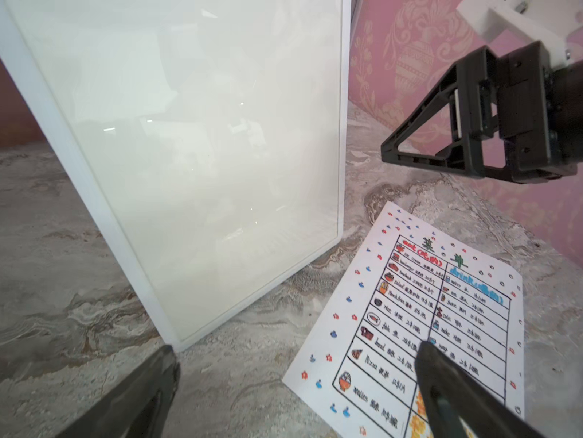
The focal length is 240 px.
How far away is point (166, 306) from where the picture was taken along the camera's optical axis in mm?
200

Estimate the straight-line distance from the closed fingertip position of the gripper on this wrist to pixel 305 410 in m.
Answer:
0.165

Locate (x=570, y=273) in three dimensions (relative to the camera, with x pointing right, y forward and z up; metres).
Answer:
(0.429, 0.366, -0.078)

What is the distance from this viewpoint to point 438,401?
0.082m

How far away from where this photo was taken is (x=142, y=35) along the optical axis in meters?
0.132

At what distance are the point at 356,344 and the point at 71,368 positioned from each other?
0.260 metres

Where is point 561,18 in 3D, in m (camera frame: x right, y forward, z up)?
(0.174, 0.151, 0.120)

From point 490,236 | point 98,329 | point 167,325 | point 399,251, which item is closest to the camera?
point 167,325

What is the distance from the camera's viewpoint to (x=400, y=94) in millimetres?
563

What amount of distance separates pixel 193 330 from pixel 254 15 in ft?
0.796

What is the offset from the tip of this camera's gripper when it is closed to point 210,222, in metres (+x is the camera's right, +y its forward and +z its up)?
(-0.067, 0.102, 0.047)

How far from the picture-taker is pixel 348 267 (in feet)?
1.039

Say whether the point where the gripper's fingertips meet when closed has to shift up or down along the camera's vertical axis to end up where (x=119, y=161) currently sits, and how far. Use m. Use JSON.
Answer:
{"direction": "up", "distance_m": 0.080}

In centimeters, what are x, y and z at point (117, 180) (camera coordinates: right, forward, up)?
(-10.2, 14.7, 2.1)

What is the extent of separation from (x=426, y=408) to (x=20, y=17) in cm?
21.7

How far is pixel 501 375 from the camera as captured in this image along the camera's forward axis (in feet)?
0.853

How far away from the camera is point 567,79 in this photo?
0.136 meters

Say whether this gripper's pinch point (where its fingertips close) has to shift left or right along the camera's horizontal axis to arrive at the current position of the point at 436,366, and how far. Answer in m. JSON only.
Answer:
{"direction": "right", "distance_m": 0.046}

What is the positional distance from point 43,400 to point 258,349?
0.171 meters

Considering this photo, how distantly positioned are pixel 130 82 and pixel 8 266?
26.7 centimetres

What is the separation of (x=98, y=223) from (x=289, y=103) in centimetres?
16.0

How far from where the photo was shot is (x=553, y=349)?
0.939ft

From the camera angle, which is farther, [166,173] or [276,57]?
[276,57]

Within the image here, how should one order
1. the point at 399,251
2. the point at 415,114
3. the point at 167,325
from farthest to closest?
the point at 399,251
the point at 167,325
the point at 415,114

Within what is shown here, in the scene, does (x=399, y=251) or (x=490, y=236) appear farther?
(x=490, y=236)

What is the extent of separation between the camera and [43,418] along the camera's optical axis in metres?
0.195
